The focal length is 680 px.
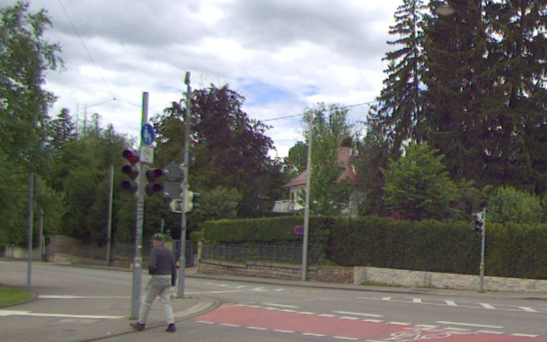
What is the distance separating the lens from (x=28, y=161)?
24565mm

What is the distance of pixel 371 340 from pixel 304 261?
25362mm

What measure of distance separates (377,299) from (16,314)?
832cm

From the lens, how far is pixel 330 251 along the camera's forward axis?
3466 centimetres

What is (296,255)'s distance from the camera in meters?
36.0

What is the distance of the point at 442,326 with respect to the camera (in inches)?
447

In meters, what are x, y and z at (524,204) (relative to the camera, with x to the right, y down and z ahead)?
(12.68, 1.52, 32.77)

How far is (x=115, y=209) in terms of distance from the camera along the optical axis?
190 feet

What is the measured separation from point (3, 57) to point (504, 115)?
26897 millimetres

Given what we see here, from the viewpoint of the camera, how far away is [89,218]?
64970 millimetres

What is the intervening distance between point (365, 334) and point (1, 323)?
6.00 m

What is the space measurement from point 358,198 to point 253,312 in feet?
169

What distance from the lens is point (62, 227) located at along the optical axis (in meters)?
83.5

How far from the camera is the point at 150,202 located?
178 feet

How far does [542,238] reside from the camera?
1048 inches

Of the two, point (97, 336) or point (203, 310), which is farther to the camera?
point (203, 310)

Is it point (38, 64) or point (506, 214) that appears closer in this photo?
point (38, 64)

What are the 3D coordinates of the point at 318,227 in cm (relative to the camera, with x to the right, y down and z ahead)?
(233, 275, 3477)

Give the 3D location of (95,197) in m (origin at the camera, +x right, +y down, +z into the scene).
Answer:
(-15.56, 2.51, 66.10)

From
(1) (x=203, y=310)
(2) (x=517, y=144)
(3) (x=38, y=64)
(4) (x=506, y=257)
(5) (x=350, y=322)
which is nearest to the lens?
(5) (x=350, y=322)

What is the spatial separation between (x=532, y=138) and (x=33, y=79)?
28745mm

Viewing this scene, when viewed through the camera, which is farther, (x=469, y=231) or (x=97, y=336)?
(x=469, y=231)

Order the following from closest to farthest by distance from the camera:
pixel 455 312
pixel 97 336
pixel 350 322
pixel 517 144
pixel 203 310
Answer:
pixel 97 336
pixel 350 322
pixel 455 312
pixel 203 310
pixel 517 144
